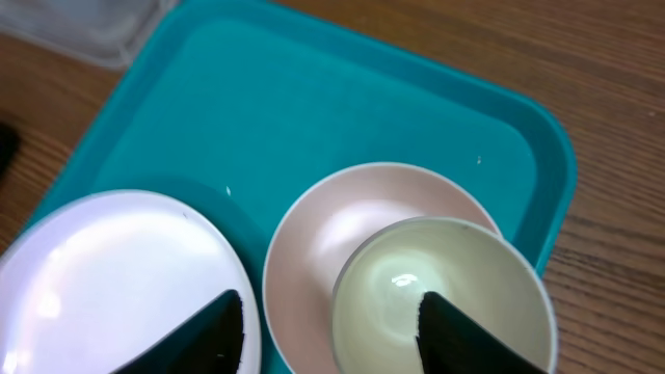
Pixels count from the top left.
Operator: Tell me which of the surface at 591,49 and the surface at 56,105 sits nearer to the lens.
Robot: For the surface at 591,49 versus the surface at 56,105, closer to the camera is the surface at 591,49.
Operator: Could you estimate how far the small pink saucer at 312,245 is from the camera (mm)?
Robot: The depth of the small pink saucer at 312,245 is 198 millimeters.
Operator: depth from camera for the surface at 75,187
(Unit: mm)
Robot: The camera sees the surface at 75,187 at a depth of 237 millimeters.
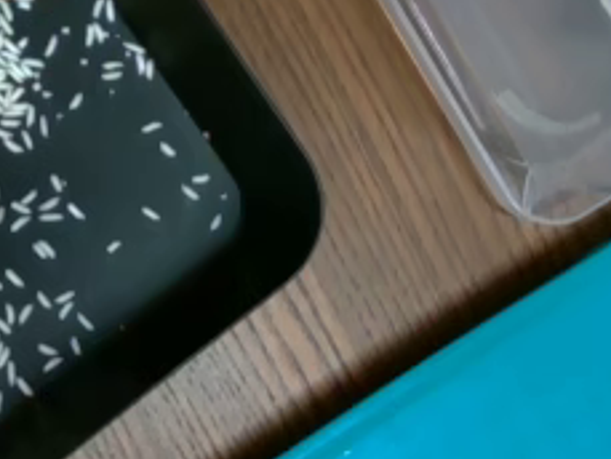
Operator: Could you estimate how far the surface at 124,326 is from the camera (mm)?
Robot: The depth of the surface at 124,326 is 266 millimeters.
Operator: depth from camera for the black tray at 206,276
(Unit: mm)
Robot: The camera sees the black tray at 206,276 at a depth of 273 millimeters.
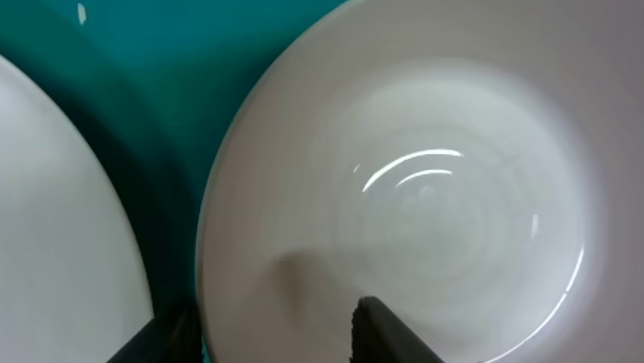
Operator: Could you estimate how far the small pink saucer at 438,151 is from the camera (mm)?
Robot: The depth of the small pink saucer at 438,151 is 127 millimeters.
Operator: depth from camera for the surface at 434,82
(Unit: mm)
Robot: The camera sees the surface at 434,82 at a depth of 120 millimeters.
